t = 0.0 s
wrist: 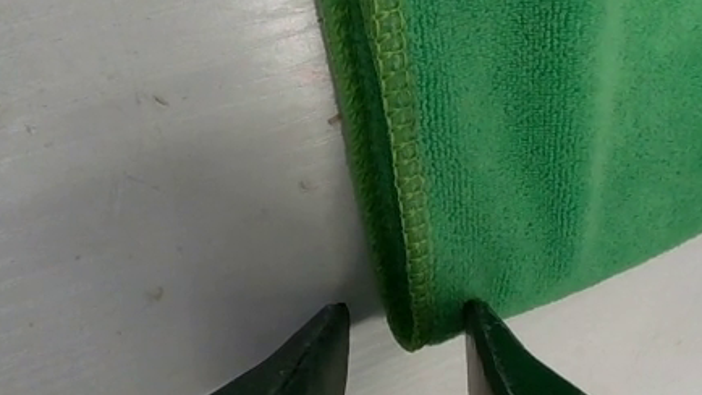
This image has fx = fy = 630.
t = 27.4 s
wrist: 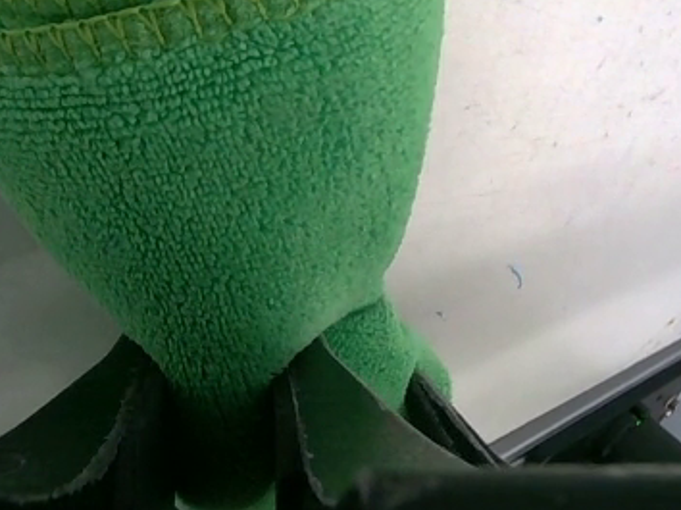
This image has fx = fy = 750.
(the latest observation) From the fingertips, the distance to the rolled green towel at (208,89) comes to 75 mm.
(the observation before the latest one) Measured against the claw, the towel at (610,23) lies right.
